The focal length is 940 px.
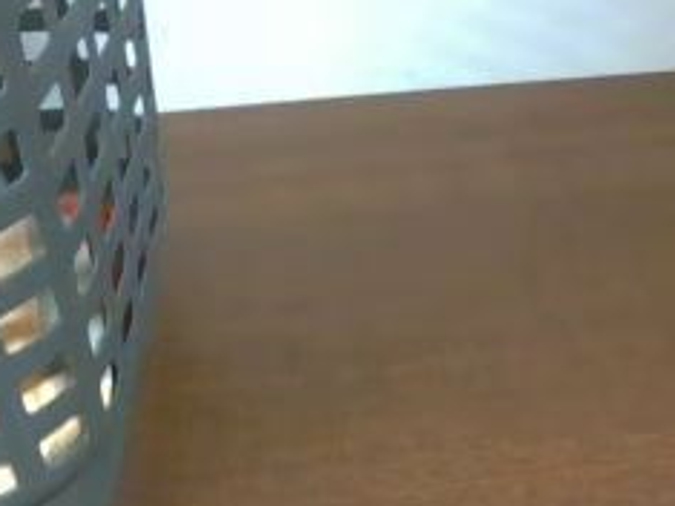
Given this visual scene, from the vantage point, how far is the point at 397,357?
0.39m

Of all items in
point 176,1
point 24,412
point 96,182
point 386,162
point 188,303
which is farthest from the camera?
point 176,1

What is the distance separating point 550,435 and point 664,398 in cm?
5.1

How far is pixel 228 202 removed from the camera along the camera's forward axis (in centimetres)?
52.3

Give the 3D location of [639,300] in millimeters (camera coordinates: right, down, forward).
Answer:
(137, 21, 407)

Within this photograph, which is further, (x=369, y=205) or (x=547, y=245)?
(x=369, y=205)

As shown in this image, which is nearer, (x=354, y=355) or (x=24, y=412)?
(x=24, y=412)

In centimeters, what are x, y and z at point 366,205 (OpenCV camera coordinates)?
(1.7, -2.5, 50.5)

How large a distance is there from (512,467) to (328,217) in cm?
20.6

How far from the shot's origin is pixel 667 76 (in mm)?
616

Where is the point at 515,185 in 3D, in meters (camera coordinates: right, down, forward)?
(0.099, -0.037, 0.507)

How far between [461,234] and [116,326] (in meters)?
0.19

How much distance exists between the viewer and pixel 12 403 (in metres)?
0.28

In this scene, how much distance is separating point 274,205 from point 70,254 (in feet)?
0.78

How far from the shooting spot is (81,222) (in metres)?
0.29

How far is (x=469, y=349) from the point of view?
0.39 m

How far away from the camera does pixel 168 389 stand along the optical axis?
39.3 centimetres

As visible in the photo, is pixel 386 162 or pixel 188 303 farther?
pixel 386 162

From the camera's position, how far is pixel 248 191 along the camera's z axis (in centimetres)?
53.0

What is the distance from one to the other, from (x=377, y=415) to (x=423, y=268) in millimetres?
104

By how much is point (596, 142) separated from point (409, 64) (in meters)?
0.14

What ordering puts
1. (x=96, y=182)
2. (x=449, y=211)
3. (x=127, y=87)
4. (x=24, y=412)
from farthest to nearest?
1. (x=449, y=211)
2. (x=127, y=87)
3. (x=96, y=182)
4. (x=24, y=412)

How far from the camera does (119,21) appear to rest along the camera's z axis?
14.67 inches
